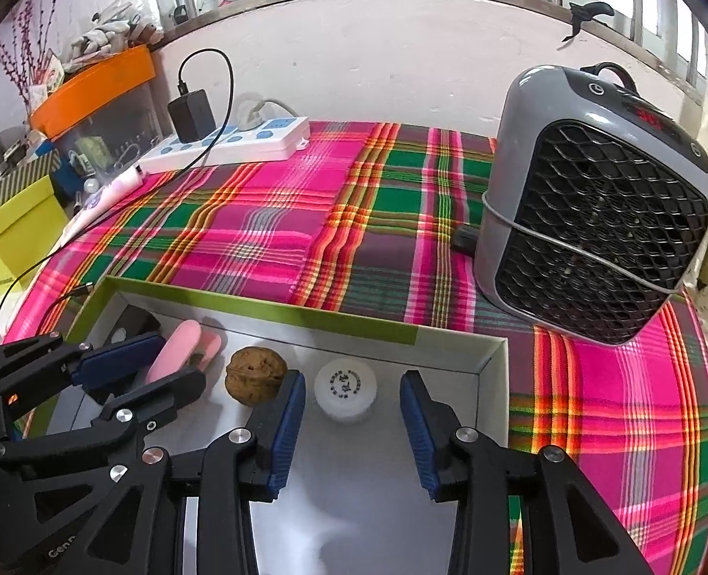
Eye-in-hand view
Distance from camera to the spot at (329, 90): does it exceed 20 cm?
yes
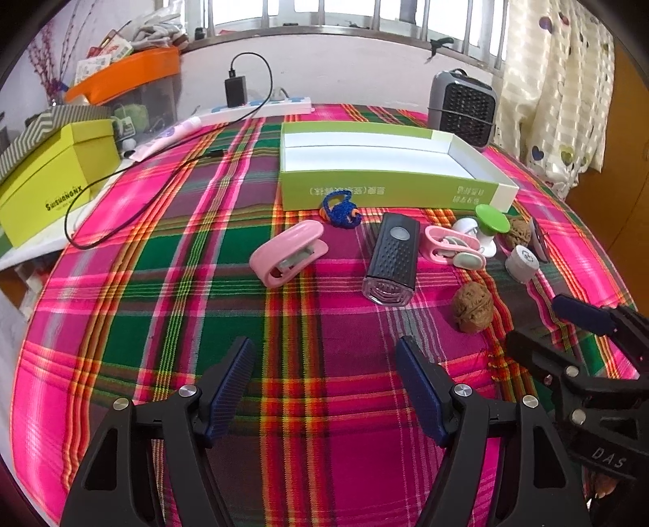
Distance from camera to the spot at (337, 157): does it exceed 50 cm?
no
